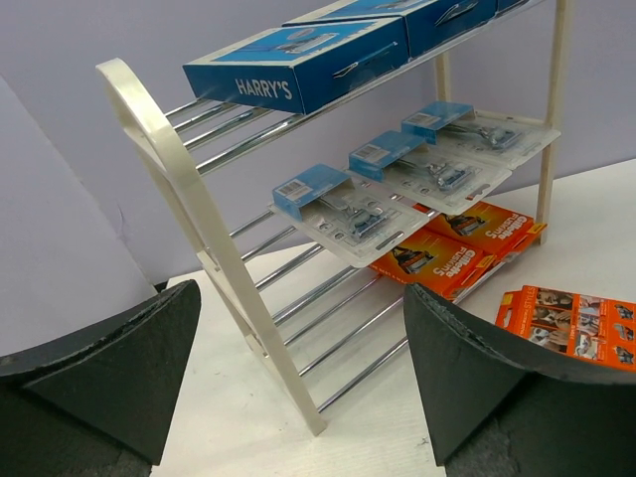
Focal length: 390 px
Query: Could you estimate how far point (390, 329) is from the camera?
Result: It's about 553 mm away.
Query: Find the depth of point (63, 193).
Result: Estimated at 602 mm.
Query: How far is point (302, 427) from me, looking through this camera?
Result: The camera is 473 mm from point (302, 427).
